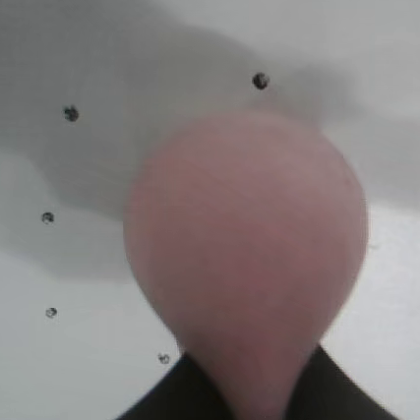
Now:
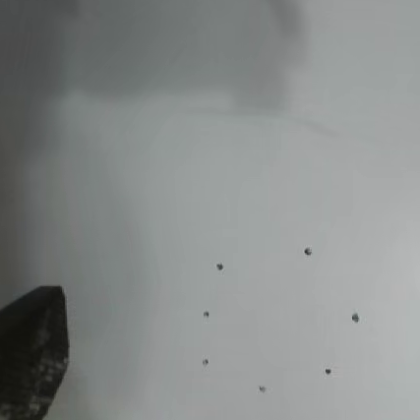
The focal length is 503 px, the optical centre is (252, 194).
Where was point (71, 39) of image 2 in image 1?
out of view
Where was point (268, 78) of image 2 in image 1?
out of view
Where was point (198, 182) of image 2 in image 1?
out of view
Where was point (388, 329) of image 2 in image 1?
[400, 218]
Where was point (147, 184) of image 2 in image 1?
out of view
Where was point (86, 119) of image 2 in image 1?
out of view
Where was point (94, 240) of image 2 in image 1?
out of view
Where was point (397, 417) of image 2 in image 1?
[403, 376]
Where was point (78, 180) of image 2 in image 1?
out of view
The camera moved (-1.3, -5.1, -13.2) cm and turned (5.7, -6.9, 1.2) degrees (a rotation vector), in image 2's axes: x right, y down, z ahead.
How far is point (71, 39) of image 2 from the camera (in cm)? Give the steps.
Match in image 1: out of view, so can't triangulate
Estimated depth ≈ 25.0 cm
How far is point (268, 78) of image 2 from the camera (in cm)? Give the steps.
Match in image 1: out of view, so can't triangulate
Estimated depth ≈ 24.7 cm
